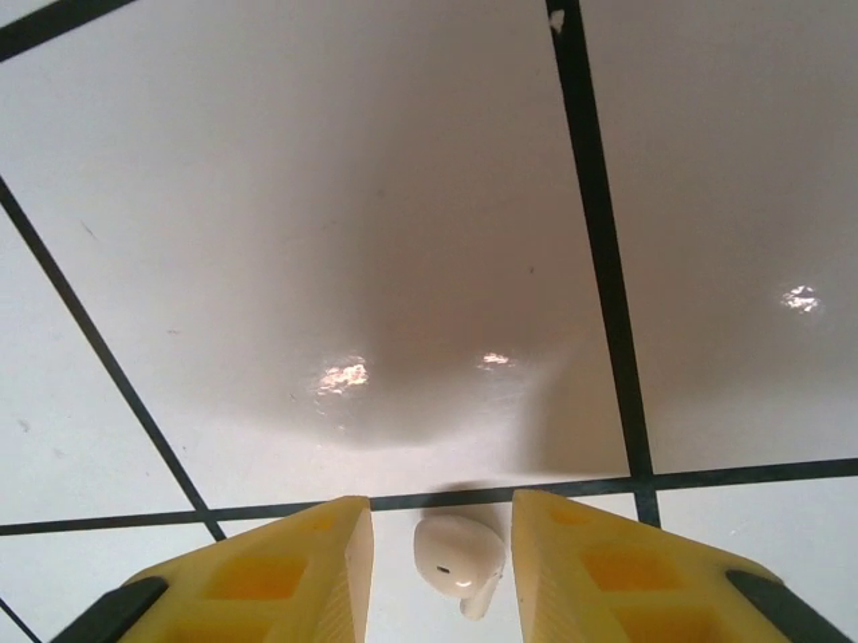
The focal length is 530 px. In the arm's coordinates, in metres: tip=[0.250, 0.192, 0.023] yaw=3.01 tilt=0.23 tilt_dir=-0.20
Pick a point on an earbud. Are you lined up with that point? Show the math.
Earbud: pixel (456, 556)
Going straight down, the gripper lands at: (454, 471)
Gap right in the picture ≈ 0.003 m
Gap up in the picture ≈ -0.012 m
Picture right, in the arm's axes = (cos(yaw), sin(yaw)) = (cos(3.01), sin(3.01)) = (-0.991, 0.131)
Picture up, in the arm's axes = (-sin(yaw), cos(yaw)) = (-0.131, -0.991)
Move = gap right · picture right + gap up · picture up = 0.003 · (-0.991, 0.131) + (-0.012) · (-0.131, -0.991) = (-0.001, 0.012) m
Goal = tip + move = (0.250, 0.192) + (-0.001, 0.012) = (0.249, 0.204) m
Distance to move = √((-0.001)² + 0.012²) = 0.012 m
Lined up (within 0.02 m)? 0.012 < 0.02, so yes
